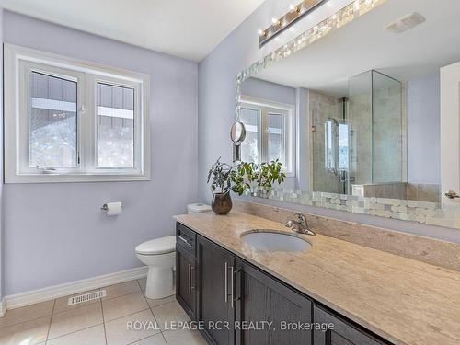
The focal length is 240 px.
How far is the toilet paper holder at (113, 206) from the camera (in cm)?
229.9
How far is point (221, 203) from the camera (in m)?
1.936
